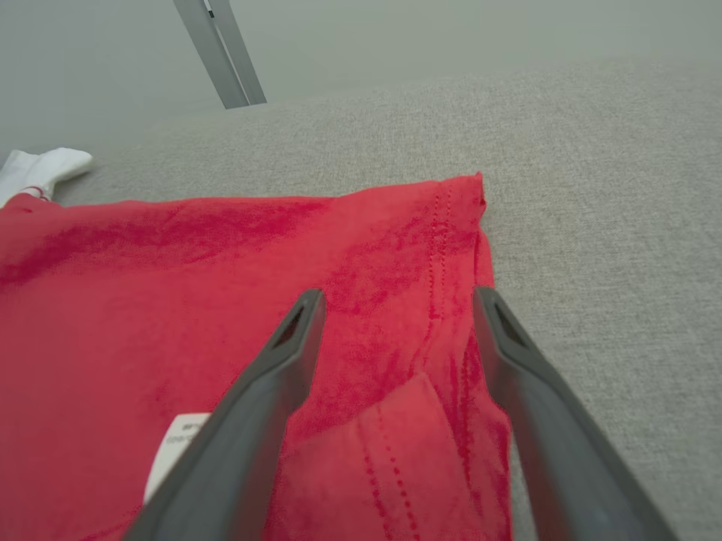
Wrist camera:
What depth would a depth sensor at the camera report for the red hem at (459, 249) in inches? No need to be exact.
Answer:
About 6 inches.
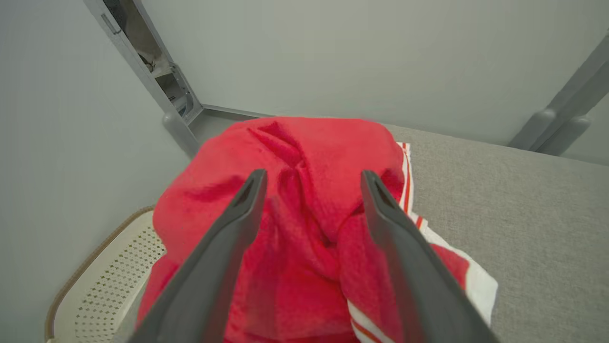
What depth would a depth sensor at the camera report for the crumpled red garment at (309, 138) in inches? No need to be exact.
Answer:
About 6 inches.
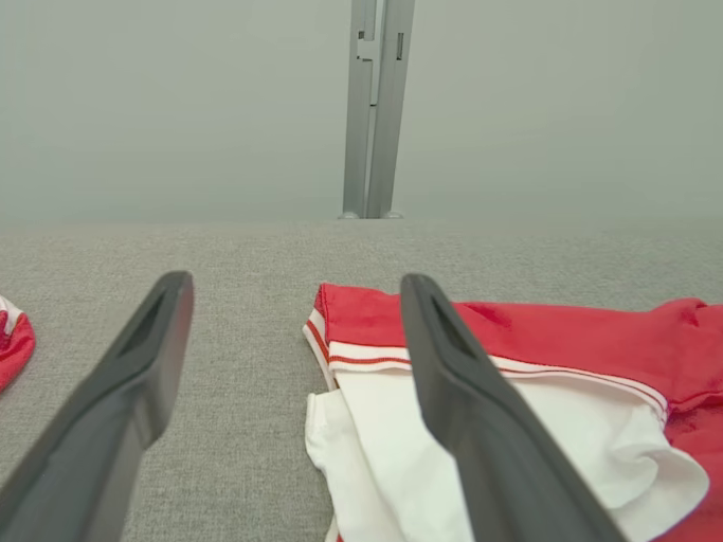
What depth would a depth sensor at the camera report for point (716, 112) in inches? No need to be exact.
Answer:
About 33 inches.
